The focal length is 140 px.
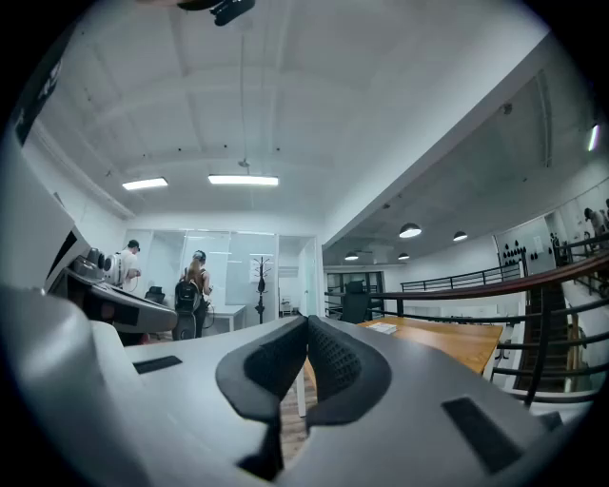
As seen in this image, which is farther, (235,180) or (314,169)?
(314,169)

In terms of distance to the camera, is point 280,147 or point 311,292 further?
point 311,292

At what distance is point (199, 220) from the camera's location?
126.86 inches

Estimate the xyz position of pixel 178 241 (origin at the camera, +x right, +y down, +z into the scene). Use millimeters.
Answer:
(-3358, -117, 3002)

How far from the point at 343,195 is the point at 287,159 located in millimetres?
1509

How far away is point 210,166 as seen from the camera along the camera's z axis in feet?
9.237

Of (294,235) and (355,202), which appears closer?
(355,202)

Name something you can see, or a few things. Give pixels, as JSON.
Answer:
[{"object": "table", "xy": [447, 338]}]

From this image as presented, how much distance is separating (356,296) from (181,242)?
13.617 feet

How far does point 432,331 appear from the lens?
69.8 centimetres

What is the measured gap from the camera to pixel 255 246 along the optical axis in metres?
3.389

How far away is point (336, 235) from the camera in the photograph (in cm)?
319.6

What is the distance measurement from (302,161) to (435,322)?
3.550 meters

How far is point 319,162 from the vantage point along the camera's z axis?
3.129 meters

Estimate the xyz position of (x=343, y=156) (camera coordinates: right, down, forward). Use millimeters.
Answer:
(747, -1886, 2738)

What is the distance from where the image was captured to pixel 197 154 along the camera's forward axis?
2.489 metres

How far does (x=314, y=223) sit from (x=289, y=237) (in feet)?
2.623

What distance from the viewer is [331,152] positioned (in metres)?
2.937
